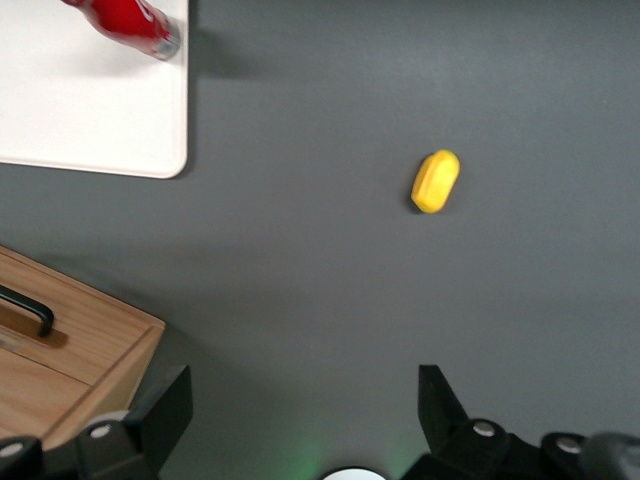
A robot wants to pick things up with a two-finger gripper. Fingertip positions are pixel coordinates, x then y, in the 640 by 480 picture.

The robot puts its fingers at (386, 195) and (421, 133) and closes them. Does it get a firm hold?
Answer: No

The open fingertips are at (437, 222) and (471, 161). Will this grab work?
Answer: No

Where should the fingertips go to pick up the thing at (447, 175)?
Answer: [[418, 212], [447, 147]]

